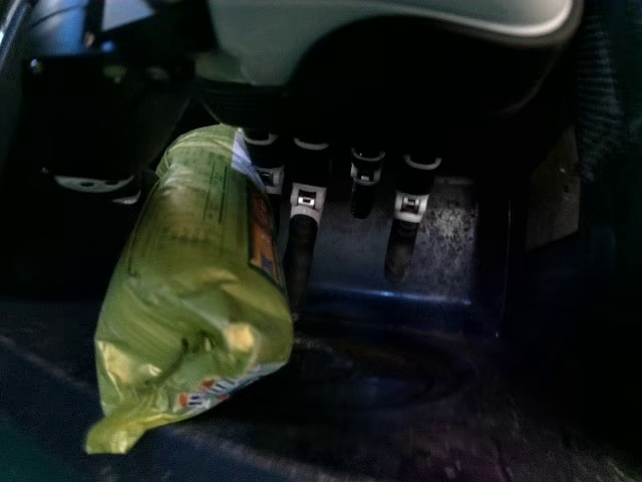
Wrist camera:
Looking through the camera, point x=429, y=320 is about 30.7cm away.
The distance between the lens and point x=579, y=155 is 13.8cm.
Between point x=380, y=226 and point x=450, y=193, the distance is 7.3cm.
Compared with point x=586, y=77, point x=380, y=226 is farther from the lens by 22.6cm.
The range from the camera to point x=450, y=193 is 32.5cm.
